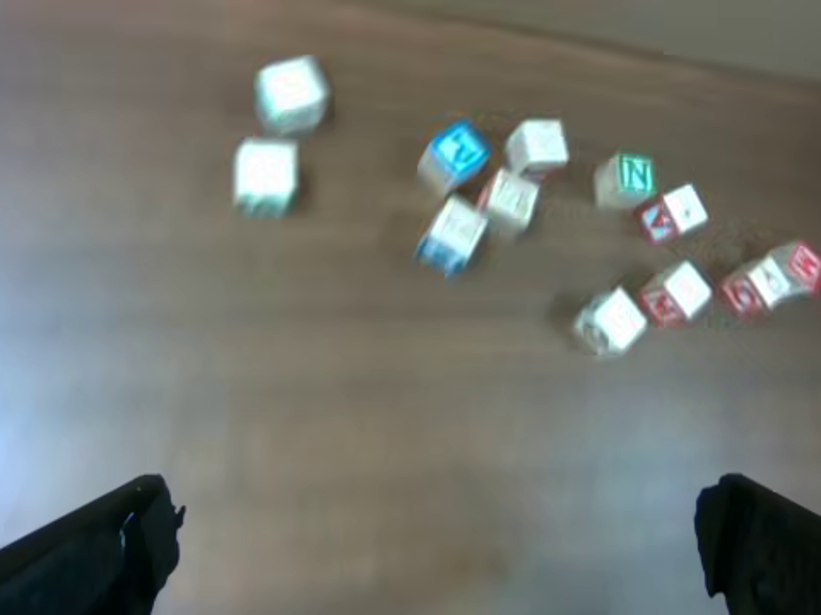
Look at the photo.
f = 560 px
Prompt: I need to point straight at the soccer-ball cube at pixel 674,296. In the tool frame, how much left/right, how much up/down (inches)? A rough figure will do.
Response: 6 right; 3 down

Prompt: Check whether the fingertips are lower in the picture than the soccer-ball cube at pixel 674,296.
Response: yes

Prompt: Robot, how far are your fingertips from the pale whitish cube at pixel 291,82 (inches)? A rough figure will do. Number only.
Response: 12

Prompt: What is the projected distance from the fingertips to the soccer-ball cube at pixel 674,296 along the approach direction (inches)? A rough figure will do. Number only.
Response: 11

